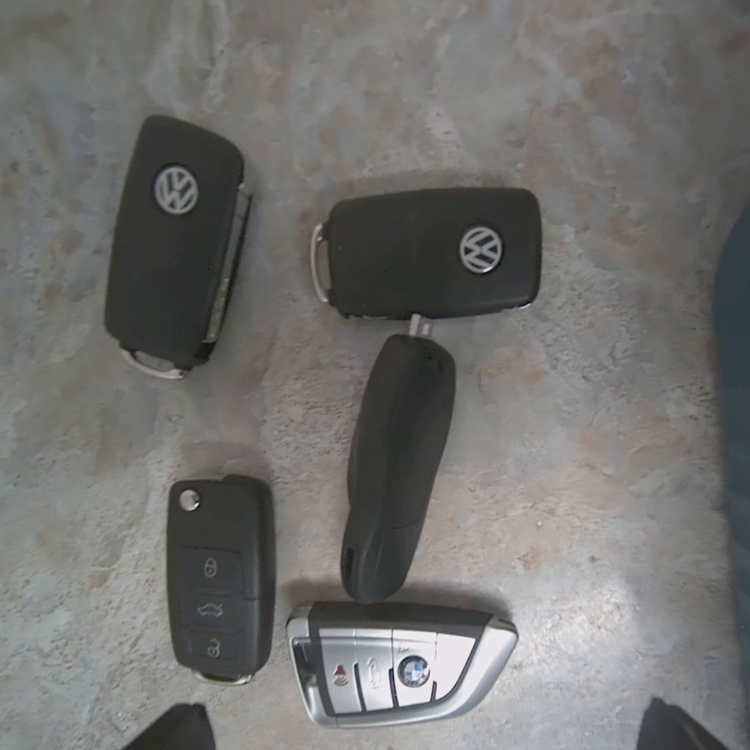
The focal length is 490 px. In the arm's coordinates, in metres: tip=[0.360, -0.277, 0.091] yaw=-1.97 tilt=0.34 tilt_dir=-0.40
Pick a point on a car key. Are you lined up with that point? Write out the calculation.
Car key: pixel (390, 662)
Going straight down, the gripper lands at: (429, 570)
Gap right in the image: about -0.013 m
Gap up in the image: about -0.025 m
Image right, in the arm's axes = (cos(yaw), sin(yaw)) = (cos(-1.97), sin(-1.97)) = (-0.389, -0.921)
Image up, in the arm's axes = (-sin(yaw), cos(yaw)) = (0.921, -0.389)
Move = gap right * image right + gap up * image up = -0.013 * (-0.389, -0.921) + (-0.025) * (0.921, -0.389) = (-0.018, 0.022) m
Goal = tip + move = (0.360, -0.277) + (-0.018, 0.022) = (0.342, -0.255) m
Distance to move = sqrt((-0.018)^2 + 0.022^2) = 0.028 m
Lined up (within 0.02 m)? 0.028 >= 0.02, so no
